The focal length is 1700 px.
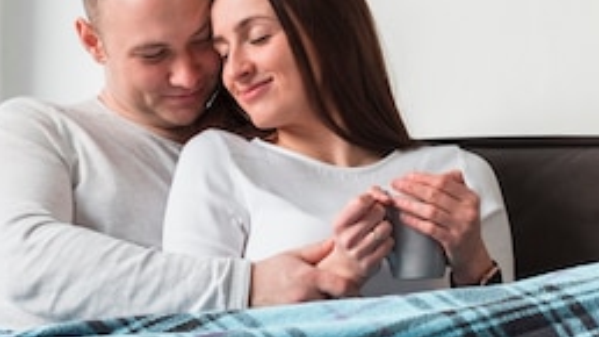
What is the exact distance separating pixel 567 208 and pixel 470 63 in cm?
47

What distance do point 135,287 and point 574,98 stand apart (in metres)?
0.97

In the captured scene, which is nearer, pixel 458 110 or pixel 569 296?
pixel 569 296

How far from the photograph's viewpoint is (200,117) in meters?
2.52

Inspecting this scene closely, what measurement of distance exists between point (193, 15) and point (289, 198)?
0.30 m

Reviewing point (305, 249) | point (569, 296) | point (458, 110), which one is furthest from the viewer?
point (458, 110)

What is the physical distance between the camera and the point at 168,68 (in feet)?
7.92

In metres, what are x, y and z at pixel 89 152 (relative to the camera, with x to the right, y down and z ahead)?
(-0.29, -0.02, 2.40)

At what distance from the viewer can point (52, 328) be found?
5.99 feet

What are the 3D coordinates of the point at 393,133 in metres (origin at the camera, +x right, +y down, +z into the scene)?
(0.13, -0.05, 2.38)

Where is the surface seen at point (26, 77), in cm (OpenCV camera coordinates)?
(-47, -16, 300)

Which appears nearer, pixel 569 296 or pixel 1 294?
pixel 569 296

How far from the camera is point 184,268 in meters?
2.12

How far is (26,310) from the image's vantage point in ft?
7.33

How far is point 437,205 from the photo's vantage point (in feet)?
6.72

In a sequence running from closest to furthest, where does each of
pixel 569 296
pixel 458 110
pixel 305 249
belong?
1. pixel 569 296
2. pixel 305 249
3. pixel 458 110

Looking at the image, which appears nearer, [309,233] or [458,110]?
[309,233]

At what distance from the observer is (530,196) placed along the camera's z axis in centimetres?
245

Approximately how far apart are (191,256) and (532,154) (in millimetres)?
589

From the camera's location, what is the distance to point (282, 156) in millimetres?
2361

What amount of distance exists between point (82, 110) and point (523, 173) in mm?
647

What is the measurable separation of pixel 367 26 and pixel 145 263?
1.63 ft

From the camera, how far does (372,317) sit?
70.3 inches
